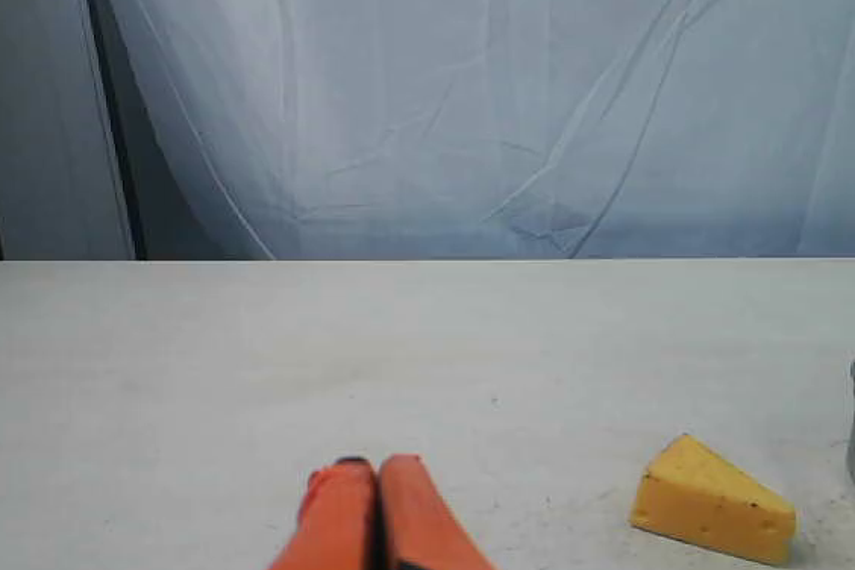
Q: how far left or right do the fingers have to go to be in line with the cheese located at (711, 499)
A: 6.3 inches to the right.
Q: Along the gripper's pointing direction, would the cheese located at (711, 499) lie beyond a 4 inches advance? Return a boolean.
A: True
